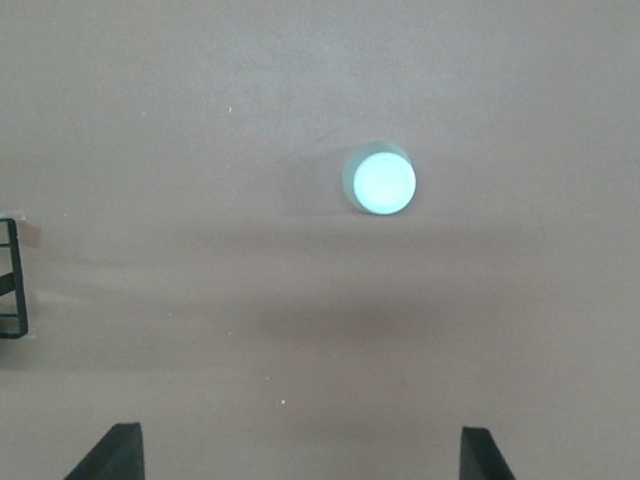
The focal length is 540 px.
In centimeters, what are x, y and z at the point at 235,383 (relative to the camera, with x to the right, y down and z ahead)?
(-9.5, 16.3, 61.4)

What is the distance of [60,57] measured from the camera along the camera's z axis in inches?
21.77

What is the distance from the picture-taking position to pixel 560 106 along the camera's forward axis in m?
0.547

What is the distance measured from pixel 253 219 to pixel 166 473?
0.323m

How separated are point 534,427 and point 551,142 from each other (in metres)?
0.328

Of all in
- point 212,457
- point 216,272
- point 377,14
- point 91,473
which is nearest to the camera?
point 91,473

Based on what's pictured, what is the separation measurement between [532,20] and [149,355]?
0.541m

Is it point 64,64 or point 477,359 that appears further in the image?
point 477,359

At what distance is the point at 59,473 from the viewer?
640 mm

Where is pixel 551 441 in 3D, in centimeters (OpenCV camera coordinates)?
(27.3, 23.8, 61.7)

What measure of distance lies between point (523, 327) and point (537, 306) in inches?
1.10

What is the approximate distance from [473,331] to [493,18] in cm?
33.1

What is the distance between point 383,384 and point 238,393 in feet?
0.541

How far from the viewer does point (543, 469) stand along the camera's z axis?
2.046ft

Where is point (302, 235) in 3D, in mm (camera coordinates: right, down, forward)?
(-18, -4, 580)

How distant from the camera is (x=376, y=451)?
2.049ft

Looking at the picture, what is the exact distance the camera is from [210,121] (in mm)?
561

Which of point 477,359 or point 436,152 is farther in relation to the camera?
point 477,359

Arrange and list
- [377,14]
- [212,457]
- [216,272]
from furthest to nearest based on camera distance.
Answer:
[212,457] → [216,272] → [377,14]

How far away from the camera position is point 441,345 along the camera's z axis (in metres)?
0.599

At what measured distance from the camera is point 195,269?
0.590 metres

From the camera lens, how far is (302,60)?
54.6 centimetres
